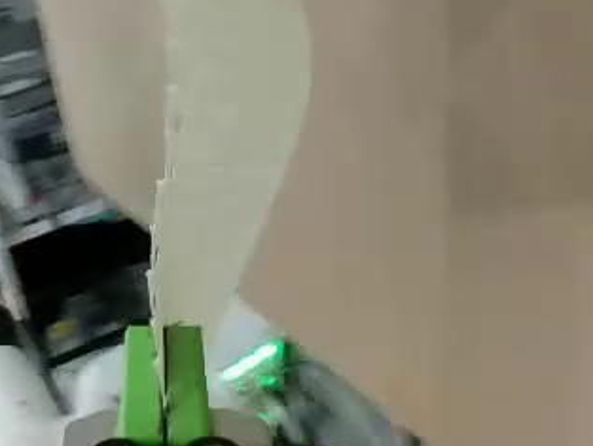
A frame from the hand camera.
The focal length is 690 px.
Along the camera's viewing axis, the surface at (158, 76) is 56.0 centimetres out.
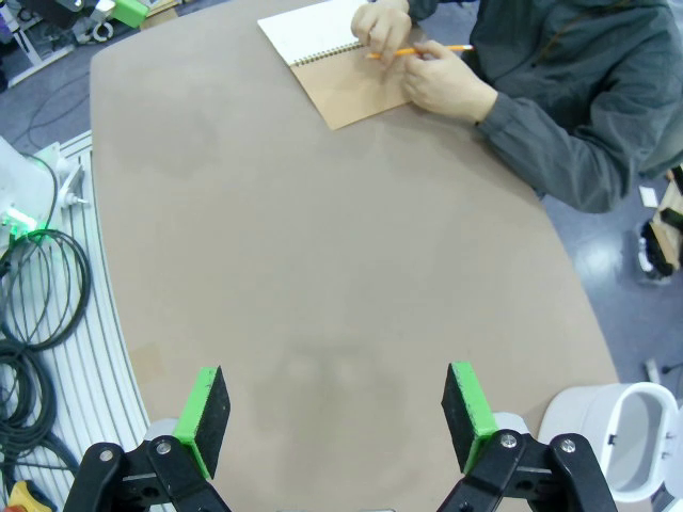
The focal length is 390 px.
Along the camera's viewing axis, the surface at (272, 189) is 49.0 centimetres out.
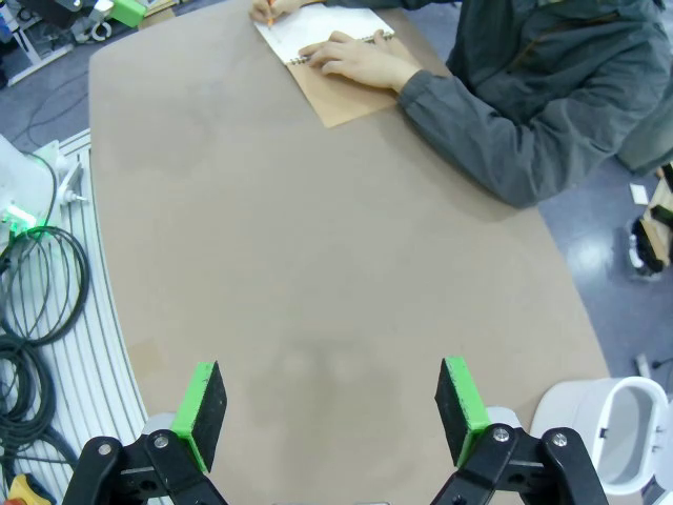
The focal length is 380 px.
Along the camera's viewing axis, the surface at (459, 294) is 46.4 centimetres out.
